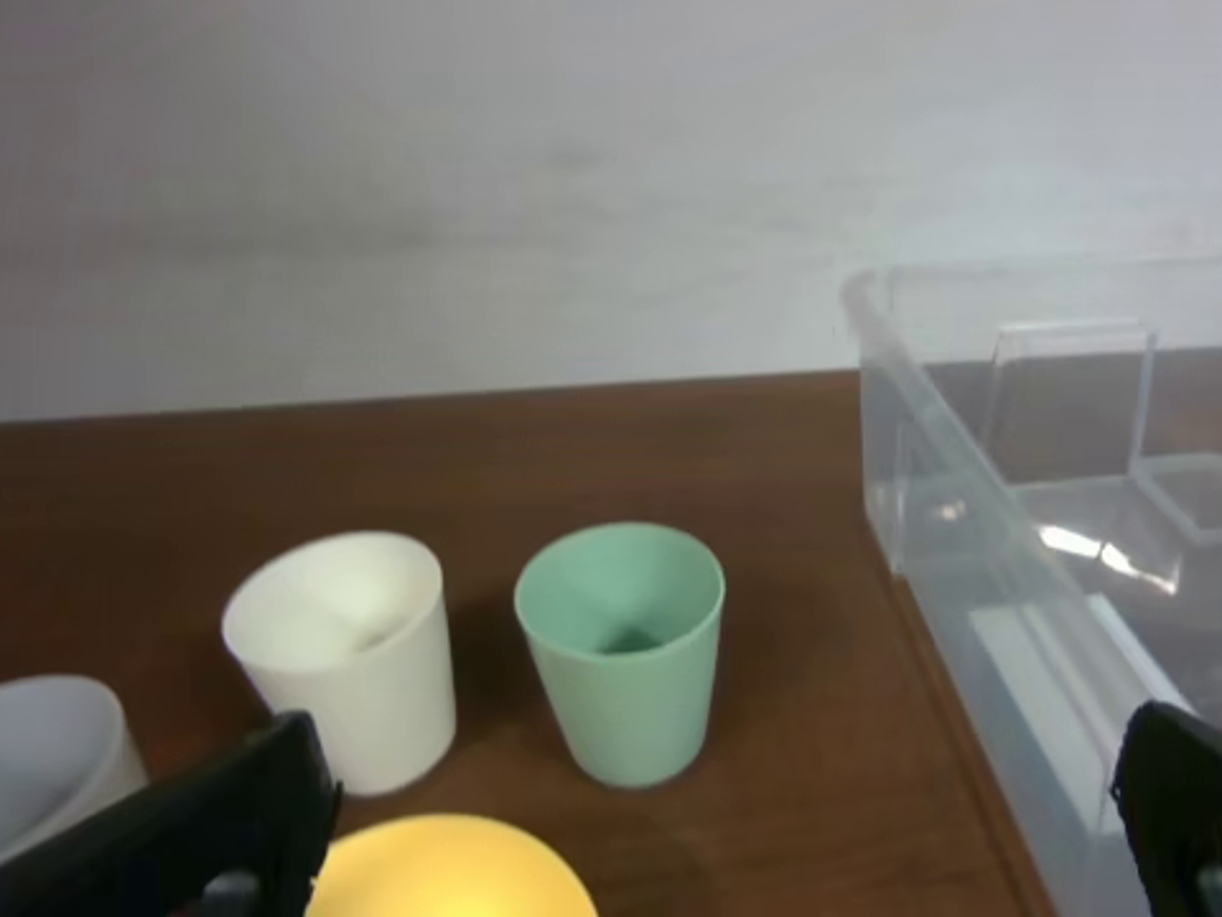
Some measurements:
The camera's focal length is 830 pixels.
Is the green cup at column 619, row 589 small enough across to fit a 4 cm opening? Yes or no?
No
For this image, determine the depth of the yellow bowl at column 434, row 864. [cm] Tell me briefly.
Roughly 27.0 cm.
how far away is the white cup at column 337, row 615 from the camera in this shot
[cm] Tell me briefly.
The depth is 34.9 cm.
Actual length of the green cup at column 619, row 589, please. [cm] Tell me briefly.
I make the green cup at column 619, row 589 about 10.1 cm.
